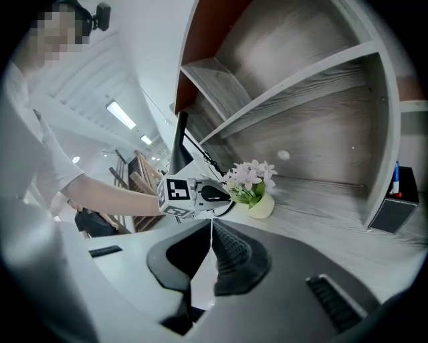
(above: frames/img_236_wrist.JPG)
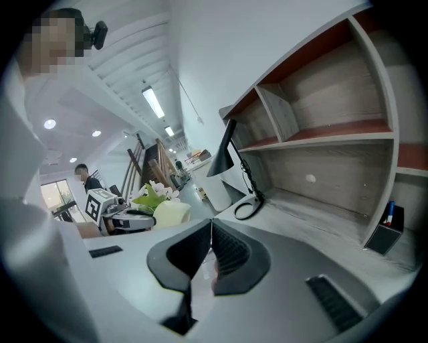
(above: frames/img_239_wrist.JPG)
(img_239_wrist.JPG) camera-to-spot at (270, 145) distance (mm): 343
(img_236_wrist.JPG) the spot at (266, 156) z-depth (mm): 431
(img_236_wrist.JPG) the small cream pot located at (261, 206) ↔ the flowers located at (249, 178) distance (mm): 119
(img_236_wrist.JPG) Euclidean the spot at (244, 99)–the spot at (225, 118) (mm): 111
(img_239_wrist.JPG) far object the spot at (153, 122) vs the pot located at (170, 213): spot at (153, 122)
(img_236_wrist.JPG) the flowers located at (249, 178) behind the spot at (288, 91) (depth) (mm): 134
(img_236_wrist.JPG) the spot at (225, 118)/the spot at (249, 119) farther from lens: spot at (249, 119)
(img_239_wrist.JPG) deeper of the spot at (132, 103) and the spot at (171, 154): spot at (171, 154)
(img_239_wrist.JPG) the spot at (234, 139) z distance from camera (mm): 576
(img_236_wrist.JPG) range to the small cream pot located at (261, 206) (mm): 322
